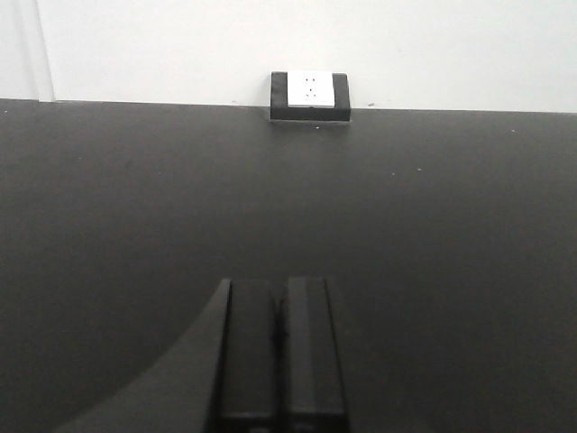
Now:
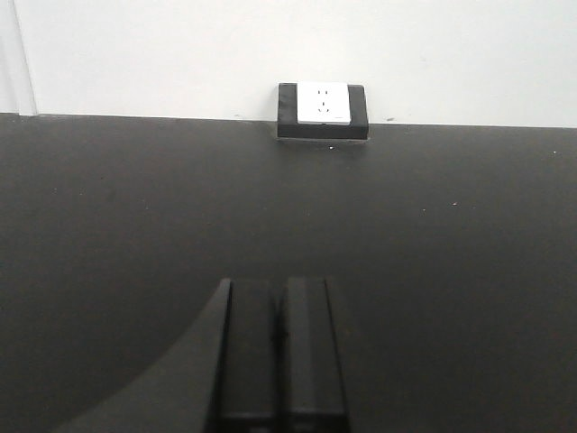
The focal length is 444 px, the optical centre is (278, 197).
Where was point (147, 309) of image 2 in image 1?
[165, 242]
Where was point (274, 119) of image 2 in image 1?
[267, 104]
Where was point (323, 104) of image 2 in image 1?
[310, 90]
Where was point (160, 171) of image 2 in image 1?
[168, 146]
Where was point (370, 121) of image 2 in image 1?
[353, 105]
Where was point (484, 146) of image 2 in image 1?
[452, 126]
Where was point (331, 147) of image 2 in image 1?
[317, 127]
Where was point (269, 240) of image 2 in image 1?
[262, 196]
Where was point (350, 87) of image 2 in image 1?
[334, 75]
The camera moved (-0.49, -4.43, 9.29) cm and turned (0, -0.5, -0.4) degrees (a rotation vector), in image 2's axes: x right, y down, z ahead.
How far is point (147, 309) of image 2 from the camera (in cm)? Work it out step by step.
Match in image 1: (165, 242)
Lens distortion: small
With the camera's turn undone = (165, 242) rotated by (0, 0.5, 0.4) degrees = (169, 241)
Parallax in y = 241 - 309 = -68 px
Pixels from centre = 241 - 197 = 44 px
Depth = (focal length * move down - pixels from centre * move ahead) / parallax = (444 * (-4.43) - 44 * 9.29) / (-68) = (-1966.92 - 408.76) / (-68) = -2375.68 / (-68) = 34.9 cm
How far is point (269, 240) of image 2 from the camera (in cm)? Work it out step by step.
Match in image 1: (262, 196)
Lens distortion: small
With the camera's turn undone = (262, 196) rotated by (0, 0.5, 0.4) degrees = (266, 196)
Parallax in y = 196 - 240 = -44 px
Pixels from centre = 196 - 197 = -1 px
Depth = (focal length * move down - pixels from centre * move ahead) / parallax = (444 * (-4.43) - (-1) * 9.29) / (-44) = (-1966.92 - (-9.29)) / (-44) = -1957.63 / (-44) = 44.5 cm
